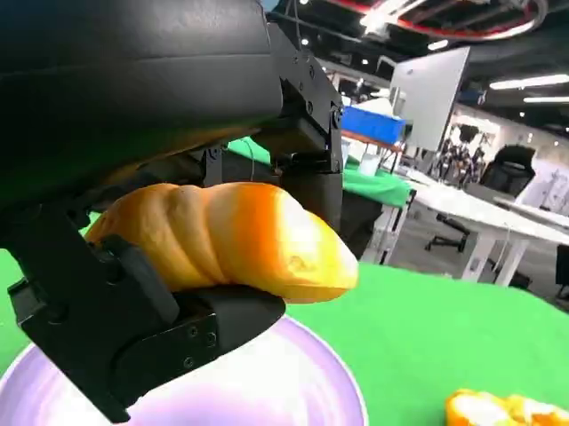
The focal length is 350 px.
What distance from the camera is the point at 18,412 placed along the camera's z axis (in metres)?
0.16

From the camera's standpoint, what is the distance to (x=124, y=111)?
0.06m

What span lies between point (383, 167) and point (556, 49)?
4.85 m

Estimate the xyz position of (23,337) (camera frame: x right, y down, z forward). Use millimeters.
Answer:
(-172, 81, 225)

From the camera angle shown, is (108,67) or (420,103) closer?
(108,67)

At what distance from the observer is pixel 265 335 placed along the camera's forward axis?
271mm

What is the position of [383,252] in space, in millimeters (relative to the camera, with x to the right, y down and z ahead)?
(268, 109, 998)

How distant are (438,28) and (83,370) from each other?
21.398 ft

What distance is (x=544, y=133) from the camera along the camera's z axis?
497.3cm

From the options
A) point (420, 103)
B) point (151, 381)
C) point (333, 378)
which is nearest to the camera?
point (151, 381)

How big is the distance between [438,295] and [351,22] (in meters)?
5.76

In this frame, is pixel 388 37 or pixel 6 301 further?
pixel 388 37

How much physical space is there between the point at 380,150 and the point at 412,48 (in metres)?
5.38

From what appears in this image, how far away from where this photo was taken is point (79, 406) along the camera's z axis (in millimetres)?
181

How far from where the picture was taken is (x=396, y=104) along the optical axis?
4.656 feet

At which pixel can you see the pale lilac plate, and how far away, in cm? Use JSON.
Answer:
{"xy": [329, 391], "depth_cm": 22.8}

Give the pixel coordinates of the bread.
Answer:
[232,235]

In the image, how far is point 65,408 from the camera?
17.9cm

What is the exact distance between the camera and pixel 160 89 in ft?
0.20
